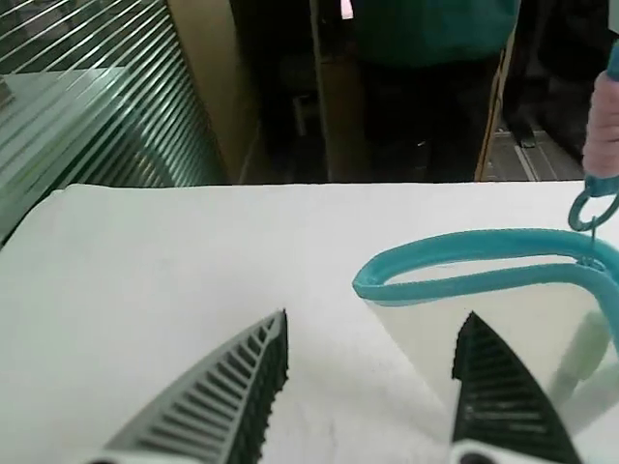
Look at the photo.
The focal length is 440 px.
### From the camera, how far is pixel (146, 259)? Reply in plain English.
Estimated at 46.6 cm.

### At what distance from the camera does pixel (244, 278) appear? Reply in plain English.
Its depth is about 44.4 cm.

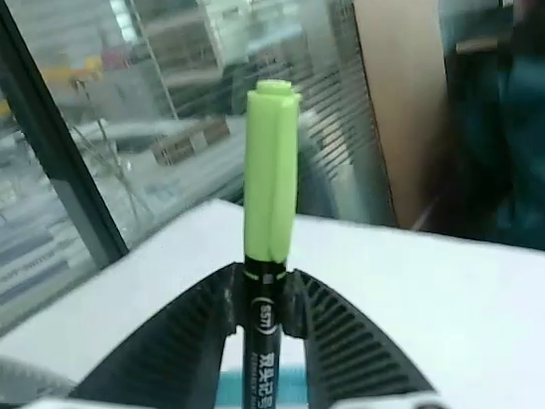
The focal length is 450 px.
### From the camera, how far is the brown board seen at (403, 103)? Reply in plain English.
Estimated at 113.0 cm.

### At what distance from the camera does pixel (490, 357) appear? Reply in plain English.
Its depth is about 38.7 cm.

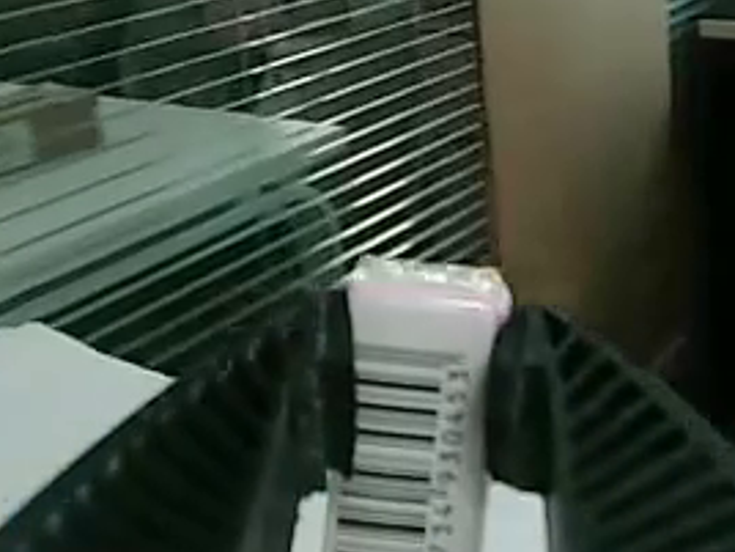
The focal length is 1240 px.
### From the camera, how far is pixel (116, 207)? Reply in plain English.
Estimated at 87.0 cm.

### At what distance from the camera does the white stick seen at (396, 547) appear? Reply in plain English.
Its depth is about 14.0 cm.

